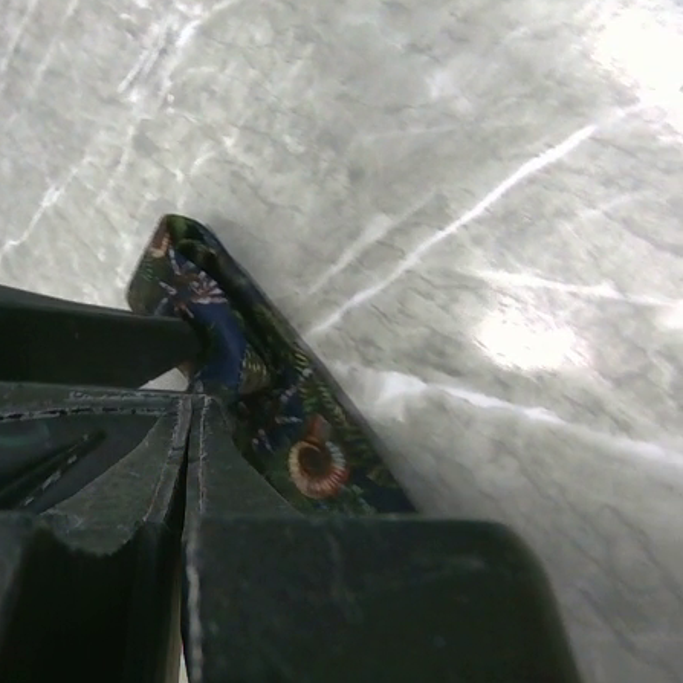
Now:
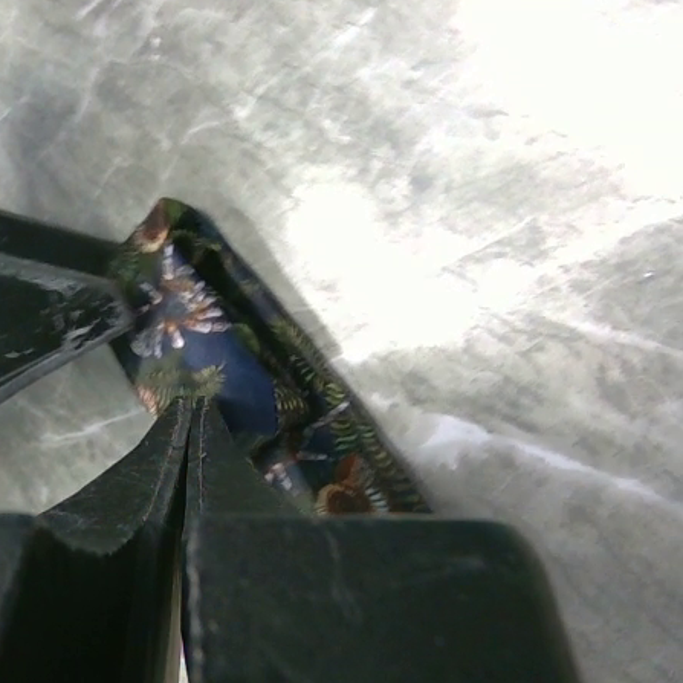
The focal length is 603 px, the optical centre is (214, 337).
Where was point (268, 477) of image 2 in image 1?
[255, 442]
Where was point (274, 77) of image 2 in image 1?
[250, 109]
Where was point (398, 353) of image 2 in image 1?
[350, 322]
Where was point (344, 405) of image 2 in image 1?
[308, 371]
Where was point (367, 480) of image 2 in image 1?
[327, 434]
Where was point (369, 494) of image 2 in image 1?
[328, 446]
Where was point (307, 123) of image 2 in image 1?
[274, 141]
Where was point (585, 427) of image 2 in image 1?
[496, 365]
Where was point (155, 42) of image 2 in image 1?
[170, 98]
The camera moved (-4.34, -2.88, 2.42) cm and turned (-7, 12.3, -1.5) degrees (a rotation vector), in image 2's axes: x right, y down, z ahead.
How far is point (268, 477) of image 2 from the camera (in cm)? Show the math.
In image 1: (255, 442)
Lens distortion: small
Corrected for the turn = (255, 442) rotated by (7, -12.3, 1.5) degrees = (123, 367)
Shift in x = 123 - 268 = -145 px
Pixels from centre = 123 - 214 = -91 px
Depth = (focal length * move right - pixels from centre * move ahead) / shift = (603 * (-4.34) - (-91) * 2.42) / (-145) = (-2617.02 - (-220.22)) / (-145) = -2396.8 / (-145) = 16.5 cm
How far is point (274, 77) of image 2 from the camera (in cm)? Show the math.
In image 1: (250, 109)
Lens distortion: small
Corrected for the turn = (250, 109) rotated by (7, -12.3, 1.5) degrees = (125, 17)
Shift in x = 125 - 274 = -149 px
Pixels from centre = 125 - 214 = -89 px
Depth = (focal length * move right - pixels from centre * move ahead) / shift = (603 * (-4.34) - (-89) * 2.42) / (-149) = (-2617.02 - (-215.38)) / (-149) = -2401.64 / (-149) = 16.1 cm
